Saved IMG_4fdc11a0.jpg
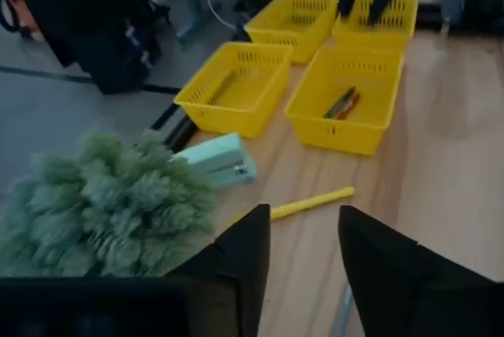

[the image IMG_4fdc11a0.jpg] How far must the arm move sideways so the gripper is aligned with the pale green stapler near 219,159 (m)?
left 0.078

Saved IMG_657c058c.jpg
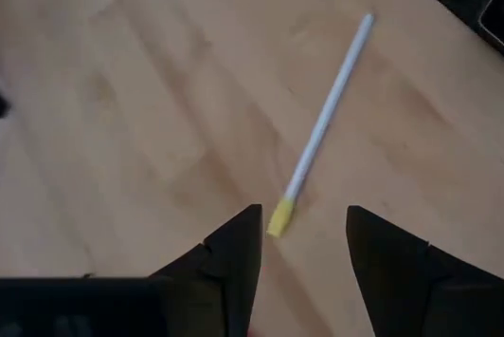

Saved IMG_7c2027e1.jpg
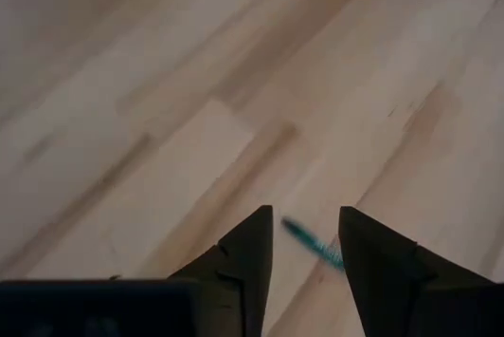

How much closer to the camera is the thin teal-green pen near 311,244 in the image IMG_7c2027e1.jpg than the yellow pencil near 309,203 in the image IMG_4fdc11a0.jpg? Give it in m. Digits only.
0.095

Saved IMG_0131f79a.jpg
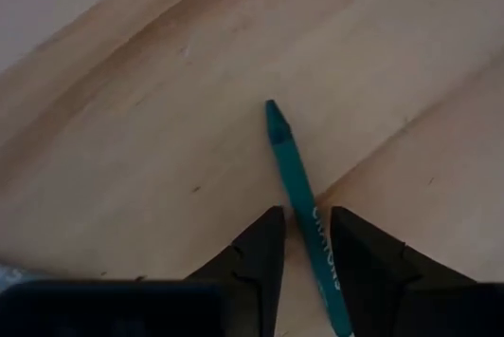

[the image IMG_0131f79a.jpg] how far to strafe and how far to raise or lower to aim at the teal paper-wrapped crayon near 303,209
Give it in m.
left 0.003; up 0.006

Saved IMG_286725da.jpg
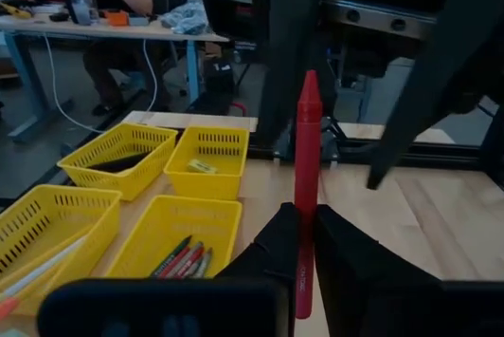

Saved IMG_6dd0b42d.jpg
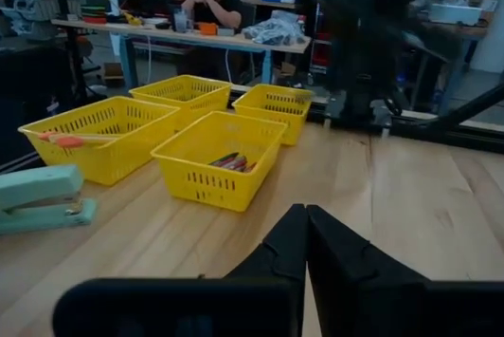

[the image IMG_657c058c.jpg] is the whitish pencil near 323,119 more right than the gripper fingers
Yep.

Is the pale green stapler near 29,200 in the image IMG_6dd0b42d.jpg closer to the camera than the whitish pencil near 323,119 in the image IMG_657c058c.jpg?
Nope.

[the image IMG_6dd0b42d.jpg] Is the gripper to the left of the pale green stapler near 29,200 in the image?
Nope.

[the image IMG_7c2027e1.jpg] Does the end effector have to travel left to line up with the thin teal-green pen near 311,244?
Nope.

